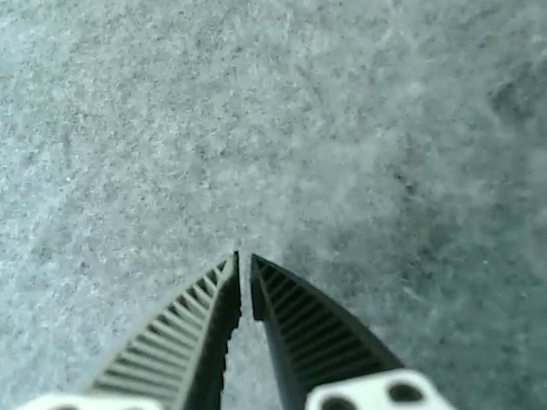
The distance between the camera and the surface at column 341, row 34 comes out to 6 inches.
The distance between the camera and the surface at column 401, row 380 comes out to 3 inches.
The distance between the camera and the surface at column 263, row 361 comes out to 6 inches.
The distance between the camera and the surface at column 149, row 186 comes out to 6 inches.
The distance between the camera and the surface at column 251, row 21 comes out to 6 inches.
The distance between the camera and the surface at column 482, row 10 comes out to 6 inches.
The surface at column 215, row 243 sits 6 inches from the camera.
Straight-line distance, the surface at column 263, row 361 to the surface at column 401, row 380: 3 inches.
